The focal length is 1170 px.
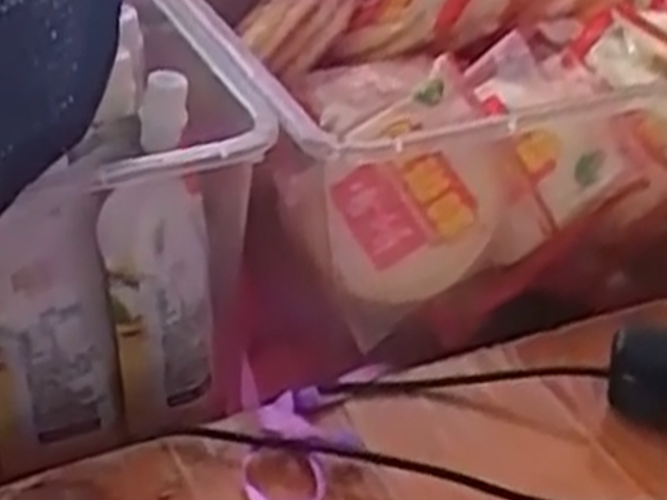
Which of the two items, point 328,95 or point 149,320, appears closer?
point 149,320

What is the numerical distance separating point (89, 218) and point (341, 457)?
0.12 metres

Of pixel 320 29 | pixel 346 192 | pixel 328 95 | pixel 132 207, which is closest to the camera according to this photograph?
pixel 132 207

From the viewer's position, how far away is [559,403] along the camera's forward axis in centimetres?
45.0

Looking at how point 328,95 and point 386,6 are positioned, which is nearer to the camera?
point 328,95

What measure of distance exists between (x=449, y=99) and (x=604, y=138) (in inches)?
2.63

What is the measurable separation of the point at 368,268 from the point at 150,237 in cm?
9.3

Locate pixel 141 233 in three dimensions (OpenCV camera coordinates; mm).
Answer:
(-72, -6, 435)

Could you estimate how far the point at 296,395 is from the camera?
1.414 ft

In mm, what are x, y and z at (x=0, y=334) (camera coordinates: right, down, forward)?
(-124, 31, 424)

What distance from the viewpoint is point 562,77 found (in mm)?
536

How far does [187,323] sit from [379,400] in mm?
88

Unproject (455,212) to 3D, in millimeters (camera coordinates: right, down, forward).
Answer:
(50, -15, 492)

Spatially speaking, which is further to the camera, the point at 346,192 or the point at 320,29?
the point at 320,29

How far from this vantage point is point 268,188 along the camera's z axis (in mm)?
503

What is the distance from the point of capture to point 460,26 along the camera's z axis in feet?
2.06

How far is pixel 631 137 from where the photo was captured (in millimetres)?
514

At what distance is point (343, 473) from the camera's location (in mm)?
412

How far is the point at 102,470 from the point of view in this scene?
0.41 meters

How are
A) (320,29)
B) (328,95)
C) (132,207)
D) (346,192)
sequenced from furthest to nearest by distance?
(320,29) → (328,95) → (346,192) → (132,207)

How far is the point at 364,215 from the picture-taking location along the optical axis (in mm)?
490

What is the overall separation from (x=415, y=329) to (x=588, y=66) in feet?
0.52

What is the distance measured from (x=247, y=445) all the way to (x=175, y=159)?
104 mm
